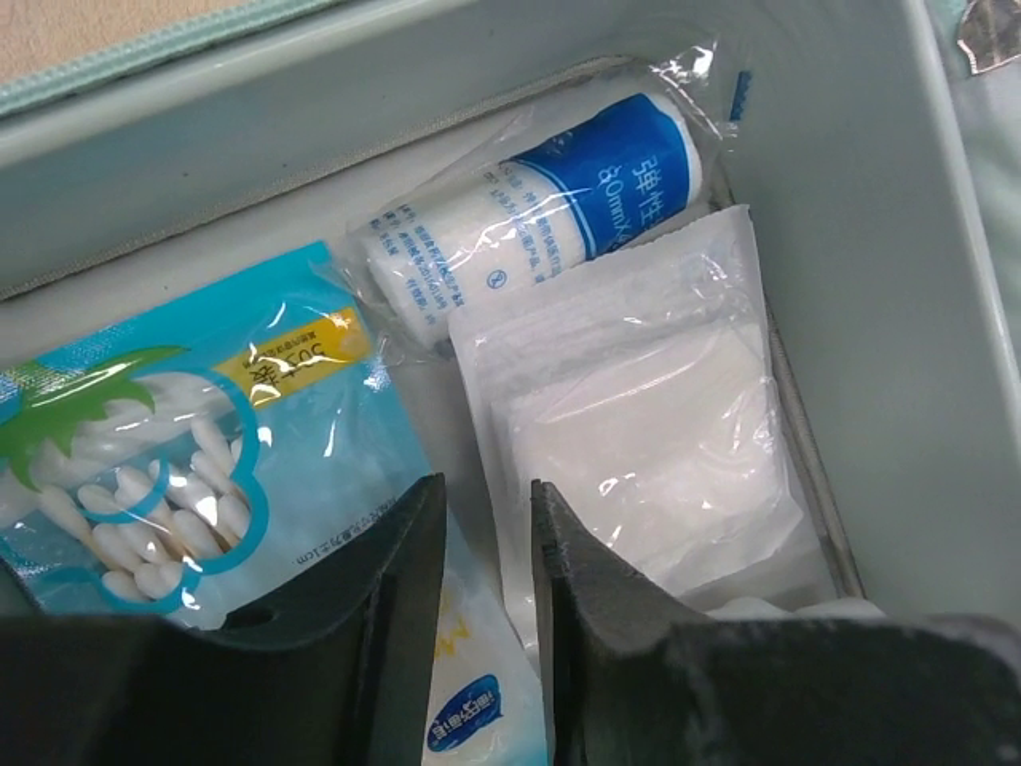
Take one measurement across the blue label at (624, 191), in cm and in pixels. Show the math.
True size ≈ 2.9 cm
Edge pixels: (584, 123), (647, 229)
Apparent size = sqrt((647 - 584)^2 + (229 - 123)^2) = 123 px
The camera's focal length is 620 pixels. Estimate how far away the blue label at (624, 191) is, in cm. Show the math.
Depth = focal length * true size / apparent size = 620 * 2.9 / 123 = 14.6 cm
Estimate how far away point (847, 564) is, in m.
0.213
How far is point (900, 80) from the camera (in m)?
0.120
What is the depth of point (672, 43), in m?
0.146
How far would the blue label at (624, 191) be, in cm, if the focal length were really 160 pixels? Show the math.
Depth = focal length * true size / apparent size = 160 * 2.9 / 123 = 3.8 cm
